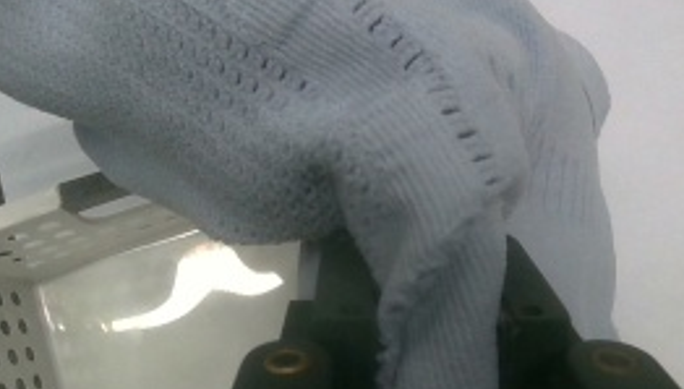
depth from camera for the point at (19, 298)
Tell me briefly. 301 millimetres from the camera.
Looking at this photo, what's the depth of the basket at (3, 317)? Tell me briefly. The depth is 282 millimetres.
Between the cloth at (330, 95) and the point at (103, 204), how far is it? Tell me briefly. ~212 millimetres
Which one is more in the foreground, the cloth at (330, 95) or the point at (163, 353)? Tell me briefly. That's the cloth at (330, 95).
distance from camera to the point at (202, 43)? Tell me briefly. Looks like 92 millimetres.
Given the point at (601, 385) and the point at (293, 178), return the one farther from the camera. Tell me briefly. That's the point at (293, 178).
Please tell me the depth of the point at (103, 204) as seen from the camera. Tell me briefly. Approximately 270 millimetres.
